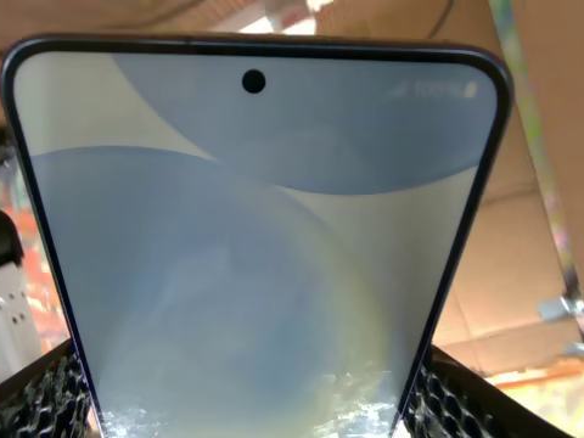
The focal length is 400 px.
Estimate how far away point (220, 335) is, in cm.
7.9
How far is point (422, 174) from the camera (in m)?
0.063
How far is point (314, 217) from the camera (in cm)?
6.7
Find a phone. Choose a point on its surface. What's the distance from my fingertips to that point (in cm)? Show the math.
Where the fingertips would meet: pixel (252, 359), depth ≈ 9.5 cm
Phone: pixel (256, 243), depth ≈ 6.9 cm
Forward = object depth − fingertip depth = 6.9 − 9.5 = -2.6 cm
Right of the fingertips ≈ 0.1 cm
Down from the fingertips ≈ -2.9 cm
Total distance = √(forward² + right² + down²) = √((-2.6)² + 0.1² + (-2.9)²) = 3.9 cm
